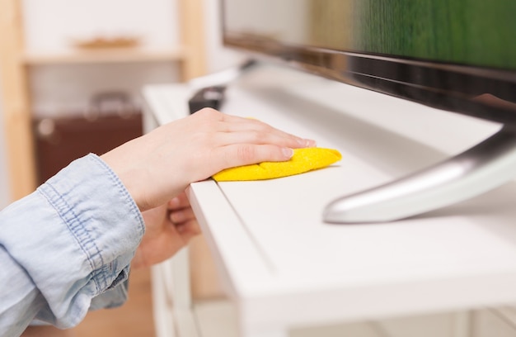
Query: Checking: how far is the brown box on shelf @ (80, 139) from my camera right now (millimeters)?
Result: 2610 mm
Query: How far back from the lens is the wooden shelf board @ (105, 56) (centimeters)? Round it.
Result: 260 cm
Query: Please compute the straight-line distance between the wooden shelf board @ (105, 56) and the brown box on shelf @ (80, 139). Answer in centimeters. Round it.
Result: 23 cm
